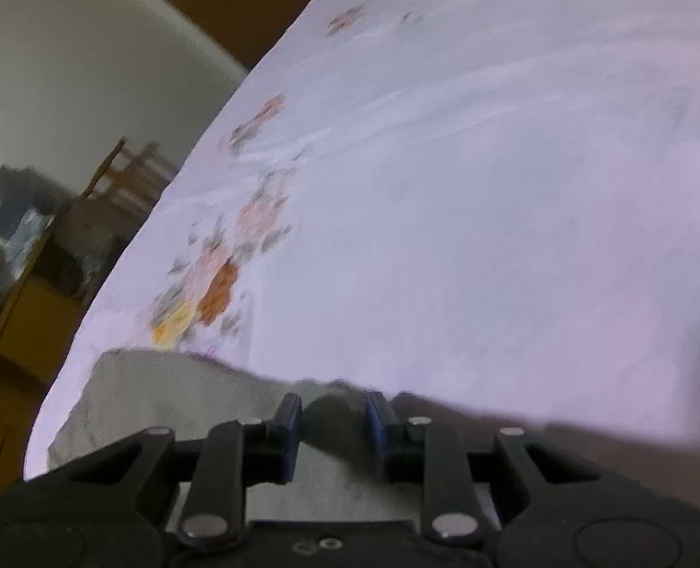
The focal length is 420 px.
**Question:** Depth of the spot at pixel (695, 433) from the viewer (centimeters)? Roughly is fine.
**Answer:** 8 cm

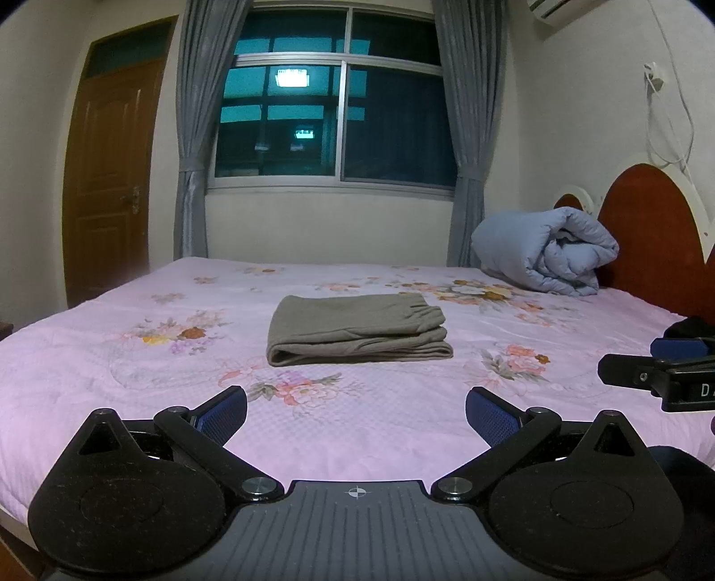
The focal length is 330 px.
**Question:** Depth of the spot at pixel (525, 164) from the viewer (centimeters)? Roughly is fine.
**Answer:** 194 cm

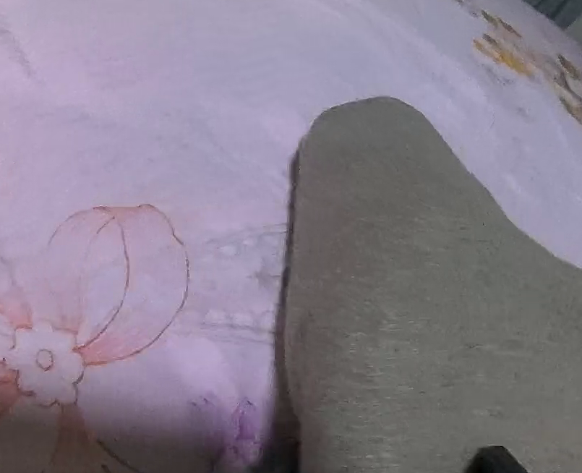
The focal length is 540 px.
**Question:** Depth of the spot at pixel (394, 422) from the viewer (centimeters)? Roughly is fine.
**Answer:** 13 cm

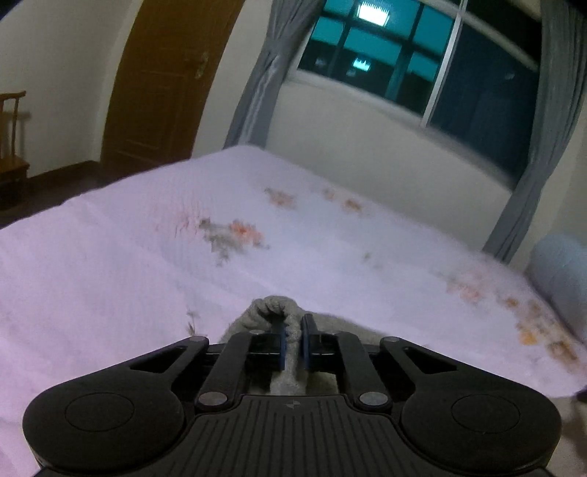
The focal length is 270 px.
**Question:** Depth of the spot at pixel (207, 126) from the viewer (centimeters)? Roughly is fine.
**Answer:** 145 cm

